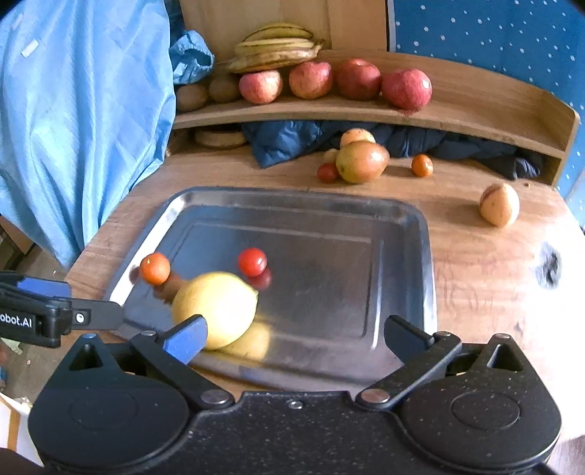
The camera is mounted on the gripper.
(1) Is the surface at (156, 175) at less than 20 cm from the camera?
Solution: No.
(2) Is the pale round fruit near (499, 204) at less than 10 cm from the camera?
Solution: No.
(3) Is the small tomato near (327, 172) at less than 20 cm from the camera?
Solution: No.
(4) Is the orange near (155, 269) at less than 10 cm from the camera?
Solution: No.
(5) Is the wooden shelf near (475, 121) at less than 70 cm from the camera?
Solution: Yes.
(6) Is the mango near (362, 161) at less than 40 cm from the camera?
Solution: Yes.
